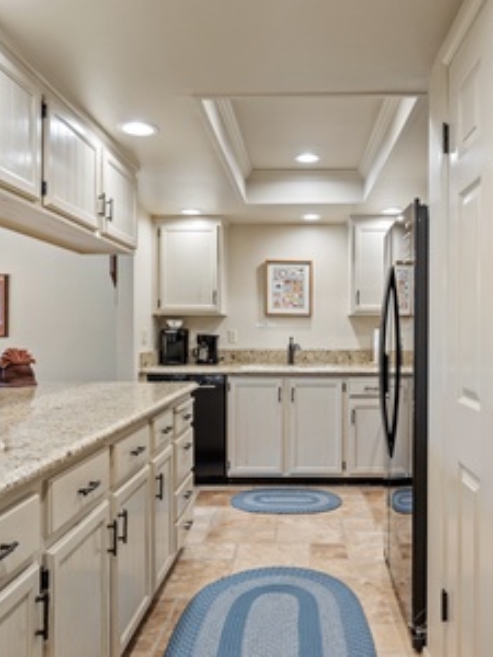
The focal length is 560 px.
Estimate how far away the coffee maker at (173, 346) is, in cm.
463.7
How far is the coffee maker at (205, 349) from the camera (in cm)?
474.6
